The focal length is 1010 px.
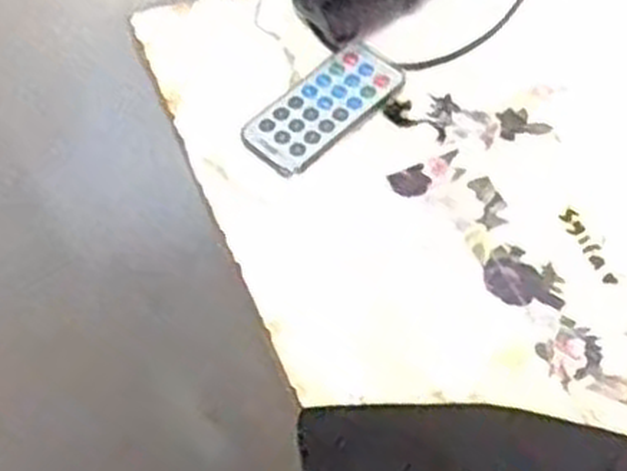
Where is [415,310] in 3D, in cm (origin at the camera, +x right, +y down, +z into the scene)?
(4.4, 3.2, 43.1)

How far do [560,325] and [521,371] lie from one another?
0.029 metres

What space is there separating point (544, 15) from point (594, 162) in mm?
102

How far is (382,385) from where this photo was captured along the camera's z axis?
0.409 metres

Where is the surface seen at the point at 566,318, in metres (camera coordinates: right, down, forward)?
(0.108, 0.035, 0.426)

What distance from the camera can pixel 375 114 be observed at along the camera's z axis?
492mm

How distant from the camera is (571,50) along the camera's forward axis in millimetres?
520

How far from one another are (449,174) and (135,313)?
1.490 ft

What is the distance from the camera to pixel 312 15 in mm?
521

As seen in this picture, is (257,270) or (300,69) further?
(300,69)

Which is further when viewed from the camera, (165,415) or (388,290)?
(165,415)

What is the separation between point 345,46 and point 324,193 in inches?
3.49

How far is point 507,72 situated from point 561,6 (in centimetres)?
5.7

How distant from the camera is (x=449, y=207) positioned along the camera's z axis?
1.524 feet

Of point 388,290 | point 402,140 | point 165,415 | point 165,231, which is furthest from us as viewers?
point 165,415

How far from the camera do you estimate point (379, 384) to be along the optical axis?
1.345 ft

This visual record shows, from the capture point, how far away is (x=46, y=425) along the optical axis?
867 millimetres

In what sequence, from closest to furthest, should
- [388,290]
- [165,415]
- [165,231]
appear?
[388,290] → [165,231] → [165,415]

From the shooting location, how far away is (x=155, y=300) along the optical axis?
86.4cm

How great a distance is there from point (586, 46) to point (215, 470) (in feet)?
1.943

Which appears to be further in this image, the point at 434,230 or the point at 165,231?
the point at 165,231

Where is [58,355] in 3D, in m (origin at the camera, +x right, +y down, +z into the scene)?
(-0.208, 0.097, 0.839)

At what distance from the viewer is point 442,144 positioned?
483 mm
